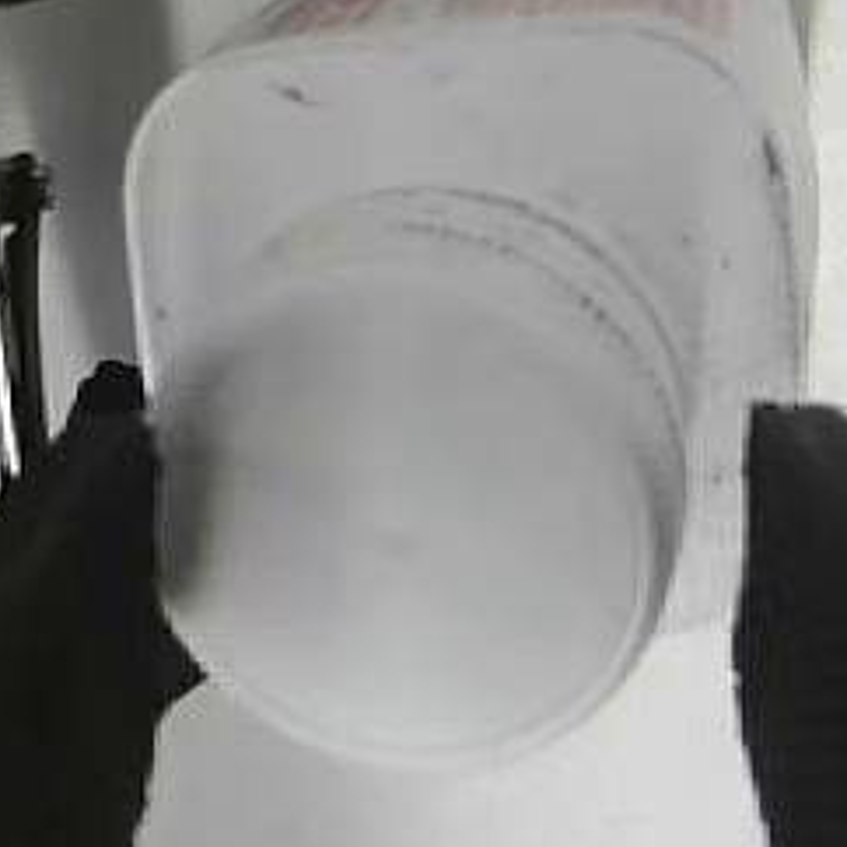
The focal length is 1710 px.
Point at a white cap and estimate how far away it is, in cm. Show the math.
Position in the image: (425, 453)
Edge pixels: (420, 194), (420, 764)
Size in the image = 764 − 194 = 570 px
Physical size ≈ 3.9 cm
Distance = focal length × physical size ÷ size in the image = 1710 × 3.9 ÷ 570 = 11.7 cm
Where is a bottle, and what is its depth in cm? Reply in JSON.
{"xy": [470, 225], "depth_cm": 12.1}
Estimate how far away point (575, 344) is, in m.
0.113
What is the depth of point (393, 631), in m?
0.114
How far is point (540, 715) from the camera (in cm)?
11.3
